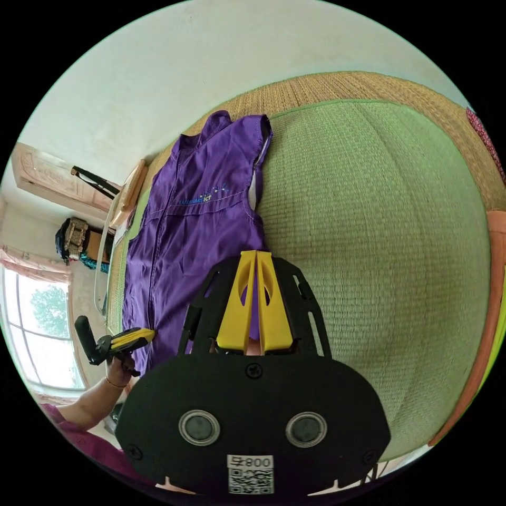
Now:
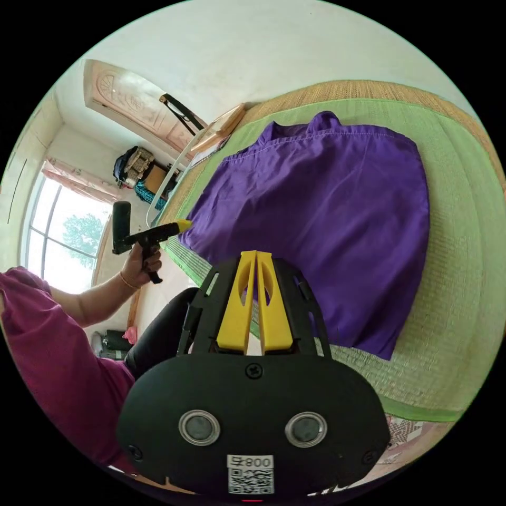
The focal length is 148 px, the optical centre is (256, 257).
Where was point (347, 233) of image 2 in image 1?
hidden
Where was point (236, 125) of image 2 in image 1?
[140, 190]
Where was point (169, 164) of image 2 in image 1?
[102, 226]
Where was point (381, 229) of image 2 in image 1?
hidden
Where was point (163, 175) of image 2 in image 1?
[102, 238]
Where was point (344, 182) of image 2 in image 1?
hidden
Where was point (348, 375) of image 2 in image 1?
on the gripper
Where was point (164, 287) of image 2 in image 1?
hidden
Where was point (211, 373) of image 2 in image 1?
on the gripper
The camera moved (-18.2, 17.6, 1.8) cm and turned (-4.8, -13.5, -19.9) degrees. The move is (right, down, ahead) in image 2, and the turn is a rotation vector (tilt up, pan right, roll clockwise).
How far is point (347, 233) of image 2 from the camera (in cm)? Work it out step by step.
Same point in image 1: hidden, so can't triangulate
Depth by eye ≈ 17.9 cm
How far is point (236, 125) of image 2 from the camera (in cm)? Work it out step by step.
Same point in image 1: (140, 190)
Lens distortion: too large to triangulate
Depth by eye ≈ 62.6 cm
